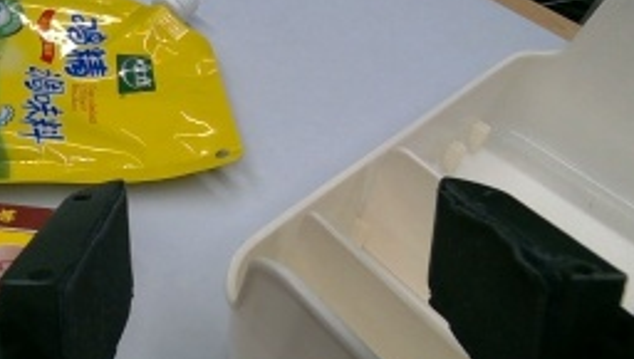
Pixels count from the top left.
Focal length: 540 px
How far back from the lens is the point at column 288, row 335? ~13.5 cm.
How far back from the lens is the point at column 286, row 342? ~13.8 cm.
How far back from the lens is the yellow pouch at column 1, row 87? ~23.9 cm.
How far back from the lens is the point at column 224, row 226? ~23.7 cm.
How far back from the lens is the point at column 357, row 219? ~22.9 cm.
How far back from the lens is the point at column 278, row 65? ~32.2 cm.
